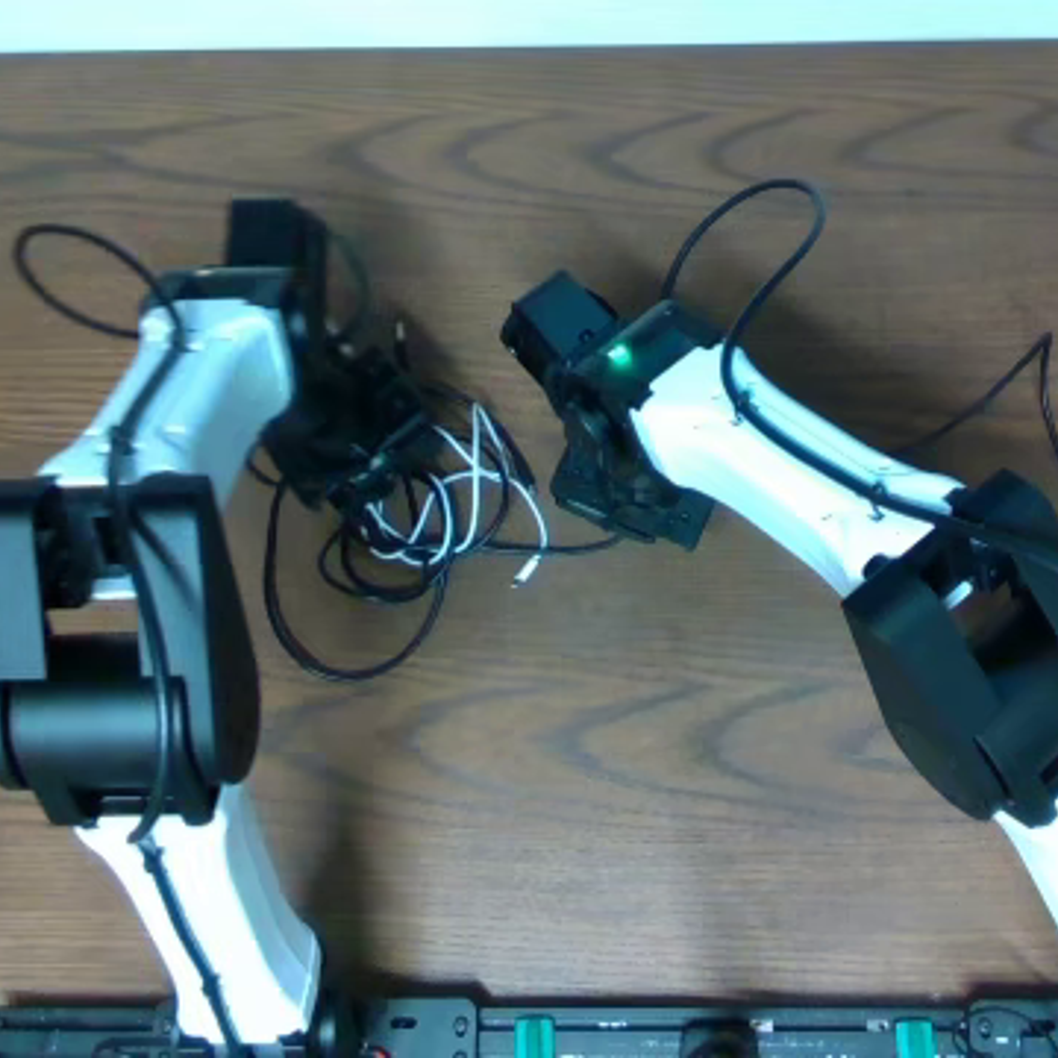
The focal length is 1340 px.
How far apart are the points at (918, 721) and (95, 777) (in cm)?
33.0
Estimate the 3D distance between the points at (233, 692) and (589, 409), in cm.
24.5
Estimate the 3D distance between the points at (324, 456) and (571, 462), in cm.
15.6
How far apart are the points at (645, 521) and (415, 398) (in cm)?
16.4
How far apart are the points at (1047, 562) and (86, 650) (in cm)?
38.3
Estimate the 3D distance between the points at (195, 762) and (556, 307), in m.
0.35
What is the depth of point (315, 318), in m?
0.73
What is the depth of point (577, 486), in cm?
86.1
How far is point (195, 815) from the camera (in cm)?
53.4
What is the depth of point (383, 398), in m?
0.85
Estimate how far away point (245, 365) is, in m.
0.63
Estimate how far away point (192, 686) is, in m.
0.51
